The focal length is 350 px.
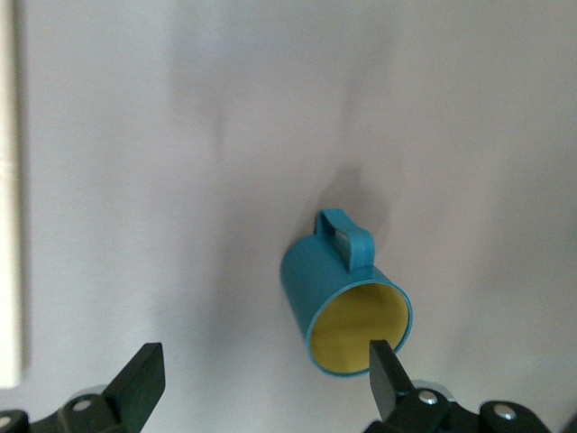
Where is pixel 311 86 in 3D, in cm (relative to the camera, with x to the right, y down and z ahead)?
(1.6, -10.0, 26.4)

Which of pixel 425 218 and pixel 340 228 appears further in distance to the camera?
pixel 425 218

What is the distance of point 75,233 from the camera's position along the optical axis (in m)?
0.256

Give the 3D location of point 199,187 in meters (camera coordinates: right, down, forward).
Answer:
(-0.070, -0.024, 0.270)

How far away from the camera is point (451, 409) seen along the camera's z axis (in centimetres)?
10.0

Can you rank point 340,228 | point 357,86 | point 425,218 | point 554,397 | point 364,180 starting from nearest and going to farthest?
point 340,228 < point 357,86 < point 364,180 < point 425,218 < point 554,397

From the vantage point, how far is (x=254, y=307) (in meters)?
0.316

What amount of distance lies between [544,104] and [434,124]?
0.110m

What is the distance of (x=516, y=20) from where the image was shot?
0.923ft

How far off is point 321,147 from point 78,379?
0.283 meters

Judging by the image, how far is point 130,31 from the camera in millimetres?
226

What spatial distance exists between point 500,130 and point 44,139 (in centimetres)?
36.7

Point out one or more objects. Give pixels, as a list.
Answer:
- cup (346,307)

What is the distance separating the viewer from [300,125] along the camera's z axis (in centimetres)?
27.3

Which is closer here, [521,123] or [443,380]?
[521,123]

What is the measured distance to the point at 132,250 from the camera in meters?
0.272

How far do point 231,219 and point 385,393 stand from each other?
192mm

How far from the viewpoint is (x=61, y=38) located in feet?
0.719
